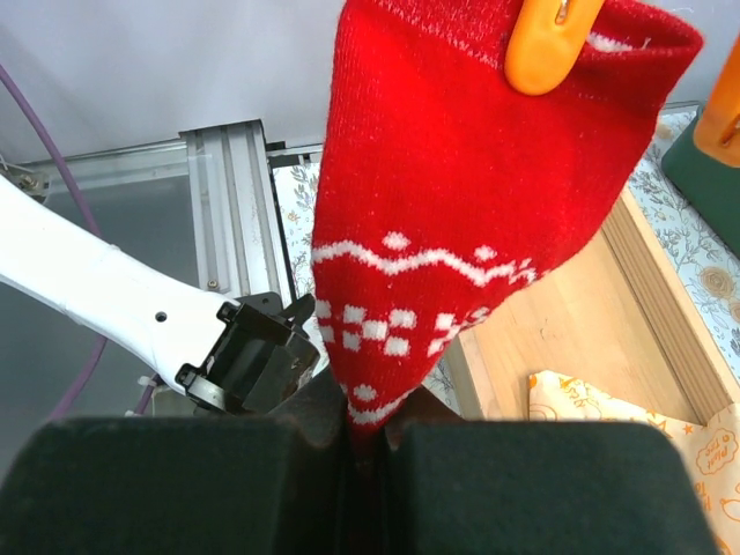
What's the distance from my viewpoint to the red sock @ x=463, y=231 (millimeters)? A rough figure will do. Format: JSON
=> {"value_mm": 75}
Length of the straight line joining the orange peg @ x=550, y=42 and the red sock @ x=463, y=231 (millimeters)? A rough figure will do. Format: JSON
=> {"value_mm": 40}
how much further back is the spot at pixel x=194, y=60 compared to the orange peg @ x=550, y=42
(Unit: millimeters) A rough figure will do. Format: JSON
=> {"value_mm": 372}
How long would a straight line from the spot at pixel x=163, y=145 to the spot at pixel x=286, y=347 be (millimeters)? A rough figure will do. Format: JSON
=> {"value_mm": 362}
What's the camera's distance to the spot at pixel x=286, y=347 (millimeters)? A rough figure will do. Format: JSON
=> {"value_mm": 299}
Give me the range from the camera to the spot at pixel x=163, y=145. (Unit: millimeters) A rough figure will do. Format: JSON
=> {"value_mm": 532}
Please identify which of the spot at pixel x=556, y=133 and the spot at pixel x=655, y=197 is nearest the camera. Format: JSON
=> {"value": "spot at pixel x=556, y=133"}
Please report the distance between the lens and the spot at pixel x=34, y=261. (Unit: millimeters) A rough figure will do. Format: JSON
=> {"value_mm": 267}
